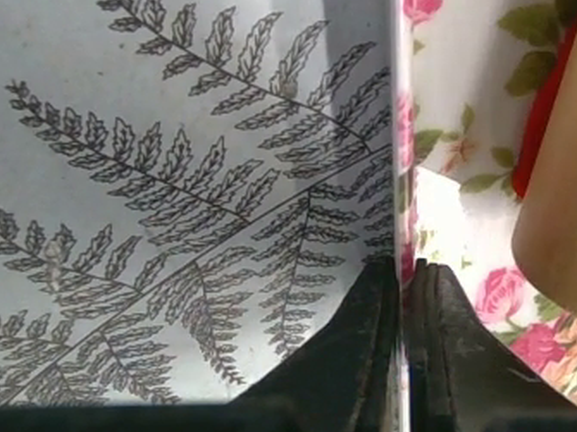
Input: From this vantage point, how far off is the point at 307,97?
Output: about 12.1 cm
Input: The point at 250,166 is how far from the camera?
Output: about 12.5 cm
Input: Find the depth of the point at 145,293.
Output: about 13.3 cm
Input: Distance of the point at 293,265 from the lens?
Output: about 14.2 cm
Input: Find the depth of the point at 152,284.
Output: about 13.2 cm
Input: How far is the point at 450,6 from where the picture was taken?
Output: about 11.9 cm
